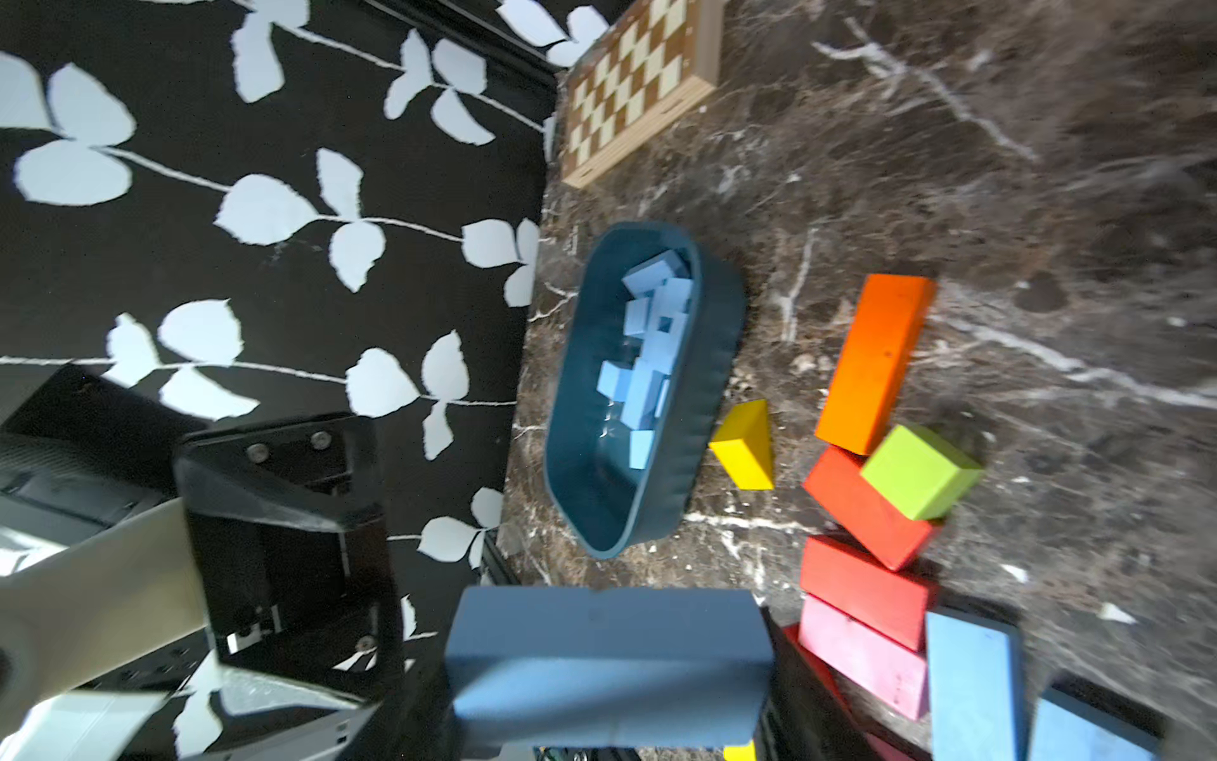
With one ping from a sonar on the camera, would it pick up the echo off the long blue block at [572, 667] before the one off the orange block at [897, 297]? Format: JSON
Answer:
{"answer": "yes"}
If a laser pointer held at the long blue block at [572, 667] put its dot on the orange block at [897, 297], in which direction across the image was it shining, left or right? Format: JSON
Answer:
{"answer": "right"}
Where would you grab the orange block at [897, 297], its left or right side, to pull it in toward the middle of the image? Format: JSON
Answer:
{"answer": "left"}
Which of the long blue block at [572, 667] or the pink block at [885, 667] would a ball rolled straight from the camera at constant speed hit first, if aimed at each in turn? Format: JSON
Answer:
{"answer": "the long blue block"}
Suppose a light puff of air blows the pink block at [885, 667] slightly toward the camera's right. Do the pink block at [885, 667] and the long blue block at [572, 667] end up closer together or further apart? Format: JSON
Answer:
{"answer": "further apart"}
